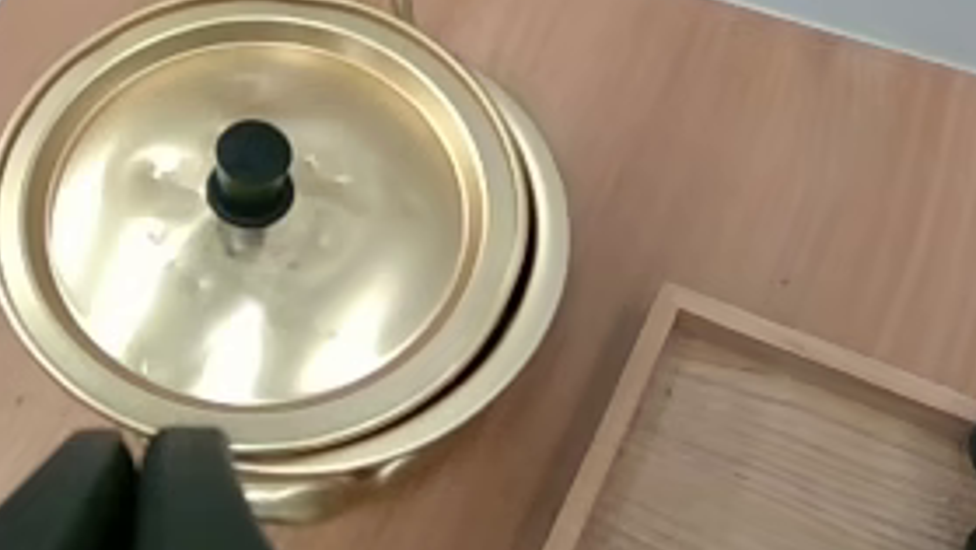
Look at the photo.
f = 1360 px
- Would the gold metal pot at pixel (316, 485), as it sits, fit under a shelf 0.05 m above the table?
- no
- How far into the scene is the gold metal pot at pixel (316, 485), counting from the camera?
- roughly 0.380 m
